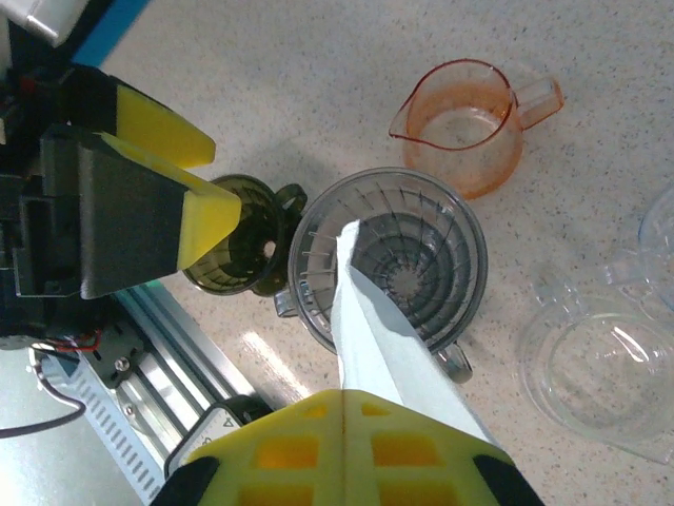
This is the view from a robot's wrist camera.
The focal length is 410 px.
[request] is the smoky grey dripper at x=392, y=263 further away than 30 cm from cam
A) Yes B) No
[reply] B
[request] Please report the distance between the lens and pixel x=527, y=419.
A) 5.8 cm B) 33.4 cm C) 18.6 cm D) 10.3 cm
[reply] B
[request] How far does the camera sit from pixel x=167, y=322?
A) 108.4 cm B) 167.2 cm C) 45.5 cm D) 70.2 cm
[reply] C
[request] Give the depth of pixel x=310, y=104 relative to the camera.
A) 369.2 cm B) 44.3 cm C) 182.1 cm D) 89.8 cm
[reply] B
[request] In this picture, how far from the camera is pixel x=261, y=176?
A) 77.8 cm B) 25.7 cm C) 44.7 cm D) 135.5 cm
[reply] C
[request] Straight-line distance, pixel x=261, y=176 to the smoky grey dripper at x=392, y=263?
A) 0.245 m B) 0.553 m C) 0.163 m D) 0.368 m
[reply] A
